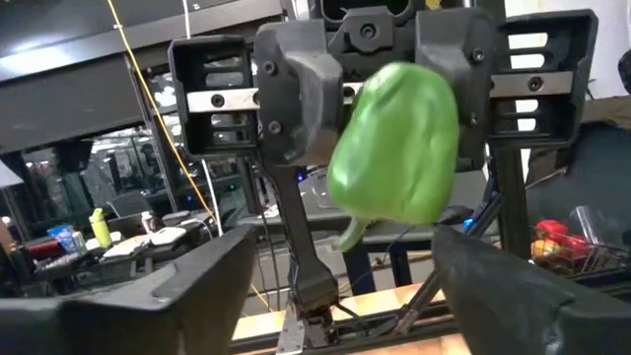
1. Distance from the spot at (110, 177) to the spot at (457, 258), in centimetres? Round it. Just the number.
349
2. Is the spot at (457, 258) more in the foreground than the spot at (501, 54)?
yes
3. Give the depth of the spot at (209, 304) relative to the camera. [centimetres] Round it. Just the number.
7
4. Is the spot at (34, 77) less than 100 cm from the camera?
no
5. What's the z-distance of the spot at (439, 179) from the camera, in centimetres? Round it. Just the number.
7
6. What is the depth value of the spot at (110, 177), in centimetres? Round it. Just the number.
296
